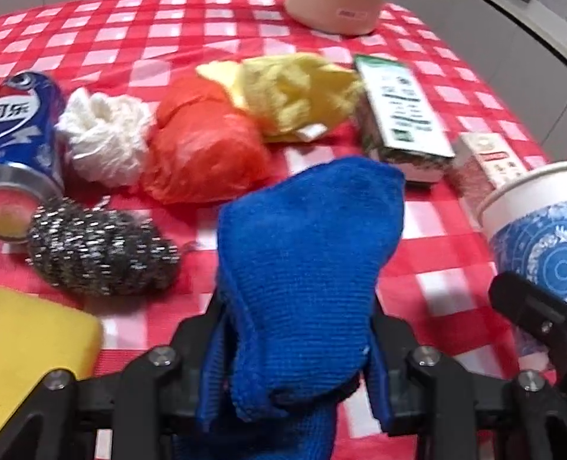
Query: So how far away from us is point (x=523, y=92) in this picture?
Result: The depth is 124.2 cm.
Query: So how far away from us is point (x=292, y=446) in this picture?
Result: The depth is 8.5 cm.
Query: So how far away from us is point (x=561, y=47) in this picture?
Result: The depth is 97.1 cm.
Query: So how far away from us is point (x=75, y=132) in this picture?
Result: The depth is 17.3 cm.
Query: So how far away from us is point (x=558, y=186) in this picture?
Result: The depth is 12.1 cm.
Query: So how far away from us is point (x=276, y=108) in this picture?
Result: The depth is 19.2 cm.
